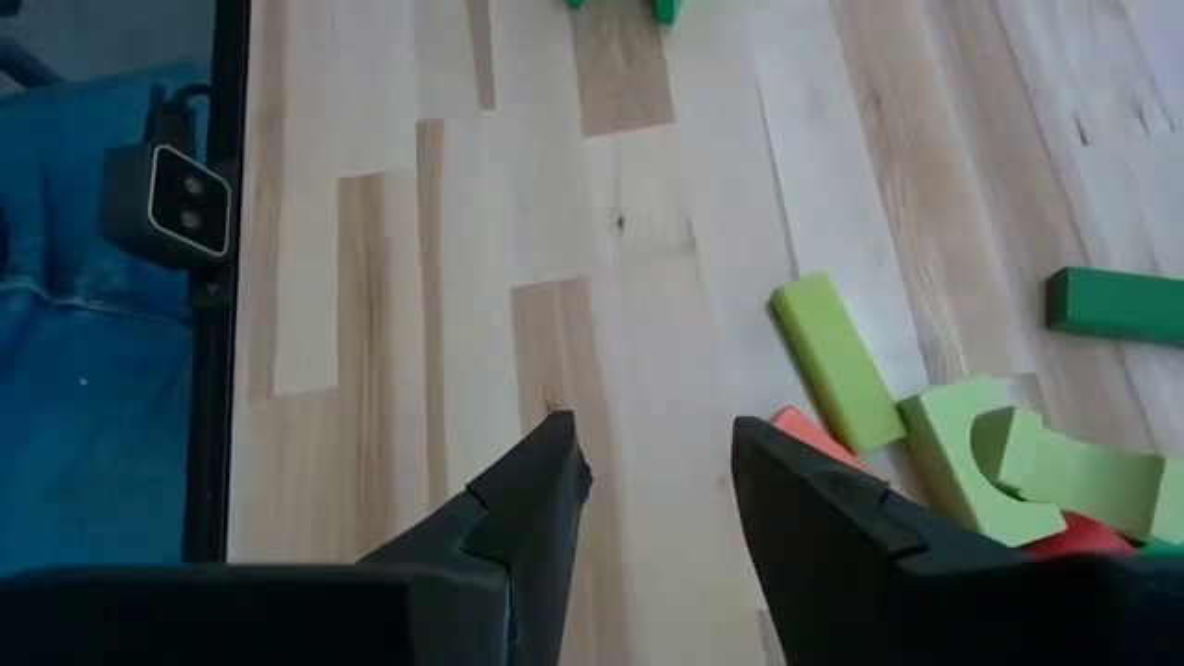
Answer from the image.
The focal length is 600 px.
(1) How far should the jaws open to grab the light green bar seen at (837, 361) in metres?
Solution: 0.027
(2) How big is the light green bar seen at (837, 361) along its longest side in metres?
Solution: 0.075
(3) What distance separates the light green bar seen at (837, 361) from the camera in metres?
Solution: 0.245
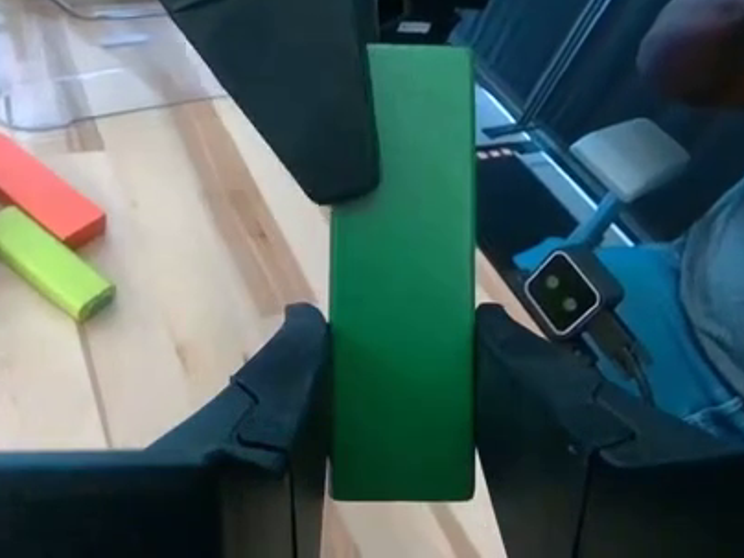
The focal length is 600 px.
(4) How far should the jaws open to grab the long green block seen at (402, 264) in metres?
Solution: 0.023
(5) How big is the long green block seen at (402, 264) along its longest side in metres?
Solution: 0.073
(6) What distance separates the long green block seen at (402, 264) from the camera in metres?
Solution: 0.096
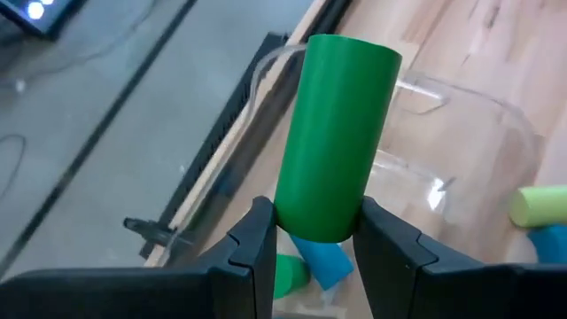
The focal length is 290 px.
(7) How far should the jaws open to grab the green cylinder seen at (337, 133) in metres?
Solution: 0.028
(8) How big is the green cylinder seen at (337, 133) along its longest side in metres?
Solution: 0.060
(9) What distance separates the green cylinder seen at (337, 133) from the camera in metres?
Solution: 0.083
